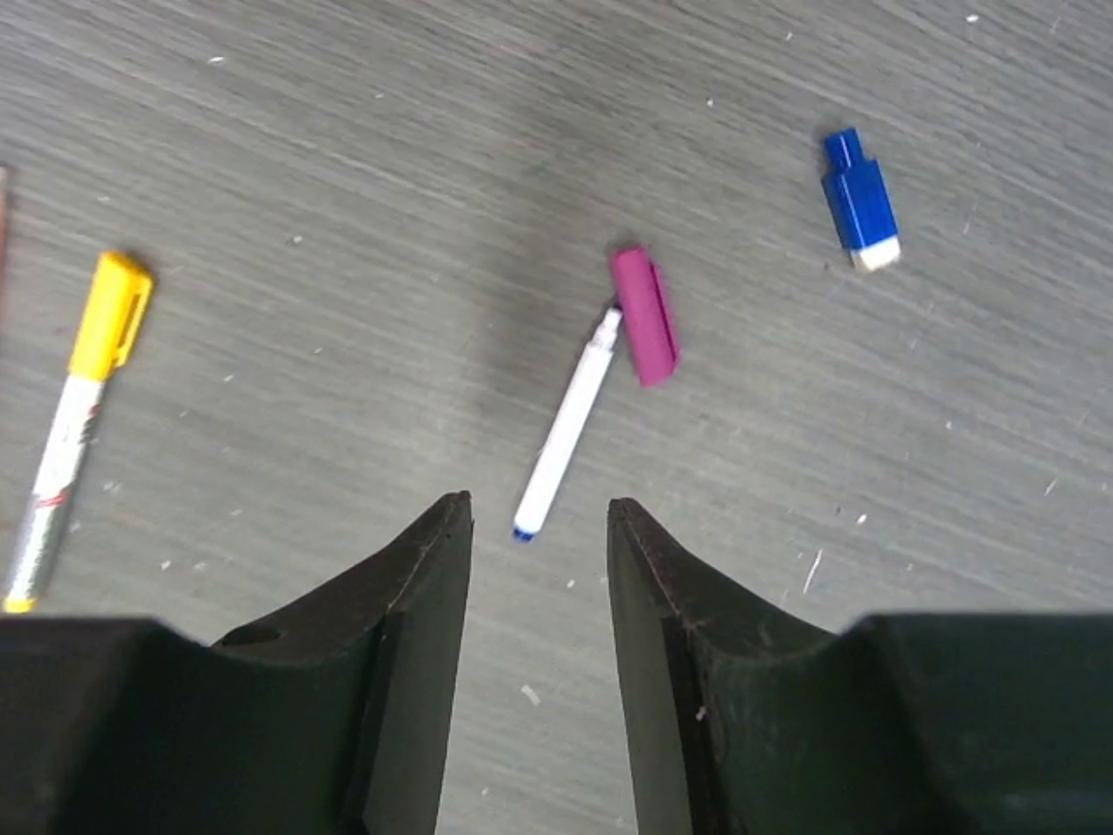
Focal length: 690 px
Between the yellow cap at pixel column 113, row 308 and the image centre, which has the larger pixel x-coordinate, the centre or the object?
the centre

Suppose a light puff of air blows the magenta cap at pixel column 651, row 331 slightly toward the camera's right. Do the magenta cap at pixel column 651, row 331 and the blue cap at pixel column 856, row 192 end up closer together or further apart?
closer together

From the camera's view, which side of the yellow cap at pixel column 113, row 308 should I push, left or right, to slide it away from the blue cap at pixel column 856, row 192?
right

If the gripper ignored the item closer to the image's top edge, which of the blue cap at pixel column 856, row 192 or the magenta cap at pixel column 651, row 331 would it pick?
the magenta cap

